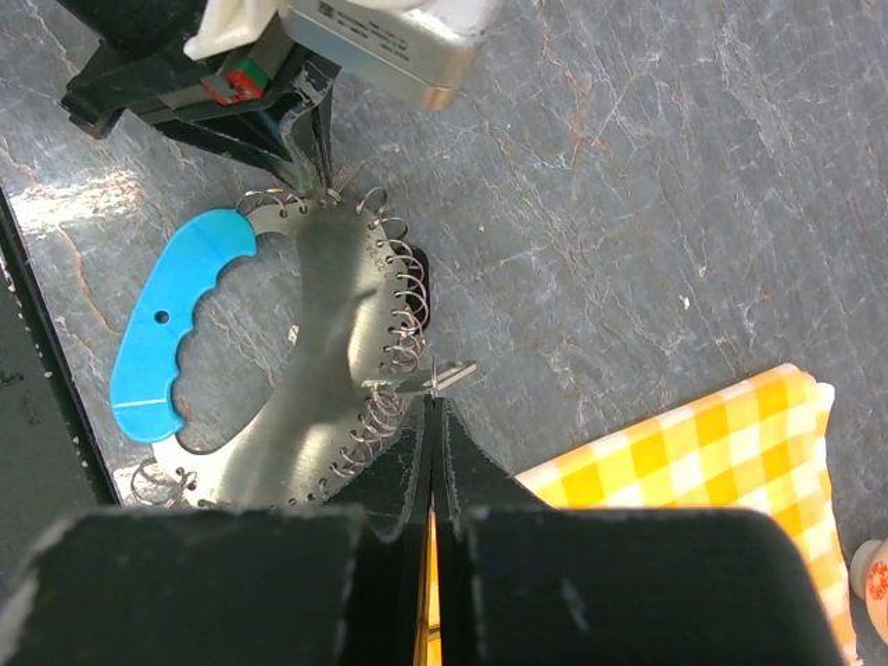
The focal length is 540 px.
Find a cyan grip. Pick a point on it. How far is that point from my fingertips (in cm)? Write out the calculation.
Where the fingertips would meet: at (434, 410), depth ≈ 14.9 cm
Cyan grip: at (219, 236), depth ≈ 26.0 cm
Forward = object depth − fingertip depth = 26.0 − 14.9 = 11.1 cm
Right of the fingertips ≈ -10.5 cm
Down from the fingertips ≈ -6.8 cm
Straight-line distance = √(forward² + right² + down²) = √(11.1² + (-10.5)² + (-6.8)²) = 16.7 cm
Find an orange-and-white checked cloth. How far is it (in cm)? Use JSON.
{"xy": [744, 447], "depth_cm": 37.1}
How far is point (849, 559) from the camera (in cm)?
42.4
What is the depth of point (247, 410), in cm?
27.1
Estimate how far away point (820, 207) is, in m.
0.40
